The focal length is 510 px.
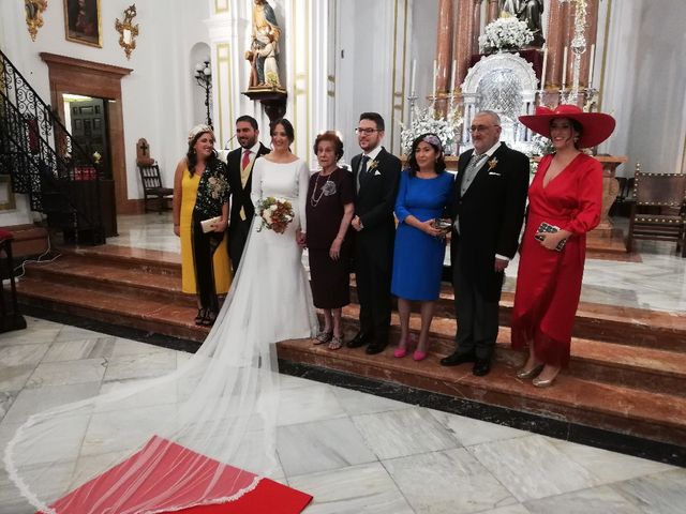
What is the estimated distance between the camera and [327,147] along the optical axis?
10.5ft

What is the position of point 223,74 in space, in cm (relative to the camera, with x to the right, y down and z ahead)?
(-201, -307, 857)

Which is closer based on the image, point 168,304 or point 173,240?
point 168,304

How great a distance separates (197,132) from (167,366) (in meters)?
1.71

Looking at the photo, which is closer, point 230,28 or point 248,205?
point 248,205

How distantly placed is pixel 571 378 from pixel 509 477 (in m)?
1.06

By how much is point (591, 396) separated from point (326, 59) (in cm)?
633

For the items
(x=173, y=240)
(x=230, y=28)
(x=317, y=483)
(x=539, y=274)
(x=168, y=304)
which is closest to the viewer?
(x=317, y=483)

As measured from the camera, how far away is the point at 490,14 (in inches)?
351

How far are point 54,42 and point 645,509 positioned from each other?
9708 millimetres

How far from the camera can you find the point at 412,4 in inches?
413

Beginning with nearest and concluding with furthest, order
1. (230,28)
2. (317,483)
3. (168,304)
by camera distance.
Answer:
(317,483), (168,304), (230,28)

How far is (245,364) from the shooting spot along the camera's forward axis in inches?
132

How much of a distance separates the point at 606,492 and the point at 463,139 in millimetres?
7164

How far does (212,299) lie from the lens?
13.4 ft

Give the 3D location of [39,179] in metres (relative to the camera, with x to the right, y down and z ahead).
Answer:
(-3.80, -0.97, 6.36)

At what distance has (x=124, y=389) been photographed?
10.7 feet

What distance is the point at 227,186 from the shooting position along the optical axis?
3.78 meters

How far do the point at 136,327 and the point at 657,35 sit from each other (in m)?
9.59

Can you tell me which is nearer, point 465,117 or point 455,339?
point 455,339

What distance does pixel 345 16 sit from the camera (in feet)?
34.3

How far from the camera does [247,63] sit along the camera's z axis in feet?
27.6

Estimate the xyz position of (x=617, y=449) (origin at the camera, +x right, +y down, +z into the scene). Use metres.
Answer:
(1.43, 1.00, 2.64)
